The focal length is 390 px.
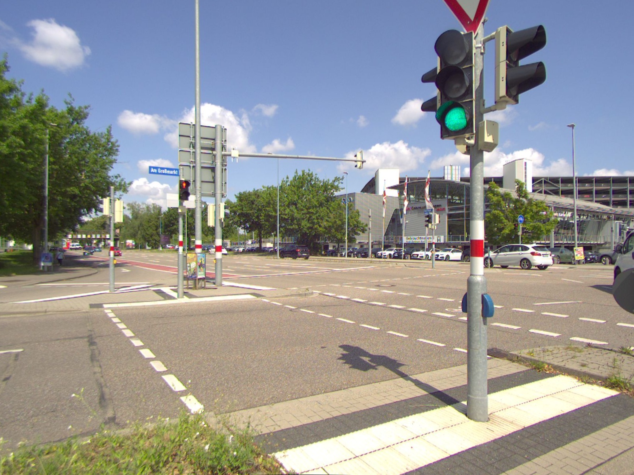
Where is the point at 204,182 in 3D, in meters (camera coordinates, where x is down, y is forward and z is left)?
(-2.16, 15.79, 4.61)

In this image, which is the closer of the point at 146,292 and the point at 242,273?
the point at 146,292

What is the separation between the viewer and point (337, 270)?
68.7 feet

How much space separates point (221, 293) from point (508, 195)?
29.4 m

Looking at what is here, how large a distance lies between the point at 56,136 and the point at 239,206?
37.4 meters

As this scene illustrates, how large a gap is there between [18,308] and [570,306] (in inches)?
484

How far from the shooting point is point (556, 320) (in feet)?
25.6

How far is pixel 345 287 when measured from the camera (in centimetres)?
1293

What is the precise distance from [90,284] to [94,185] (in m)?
18.8

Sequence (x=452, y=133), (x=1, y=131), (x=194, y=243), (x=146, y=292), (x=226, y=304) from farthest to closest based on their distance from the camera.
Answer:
(x=1, y=131) > (x=194, y=243) > (x=146, y=292) > (x=226, y=304) > (x=452, y=133)

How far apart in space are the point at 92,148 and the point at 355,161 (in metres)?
21.8

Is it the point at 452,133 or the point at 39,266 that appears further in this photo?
the point at 39,266

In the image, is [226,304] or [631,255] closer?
[226,304]

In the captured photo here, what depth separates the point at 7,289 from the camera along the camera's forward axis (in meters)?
14.3

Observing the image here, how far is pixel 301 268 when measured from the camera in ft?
76.0

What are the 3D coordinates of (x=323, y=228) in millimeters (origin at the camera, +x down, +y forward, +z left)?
(-1148, 51282, -888)

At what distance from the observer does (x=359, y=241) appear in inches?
3074

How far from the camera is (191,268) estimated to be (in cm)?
1373

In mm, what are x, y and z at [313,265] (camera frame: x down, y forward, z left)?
(1793, 25533, 244)

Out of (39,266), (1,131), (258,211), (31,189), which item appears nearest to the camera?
(1,131)

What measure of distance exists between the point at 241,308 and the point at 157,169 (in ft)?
15.3

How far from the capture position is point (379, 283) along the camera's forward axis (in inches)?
560

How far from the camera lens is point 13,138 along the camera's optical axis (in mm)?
19149
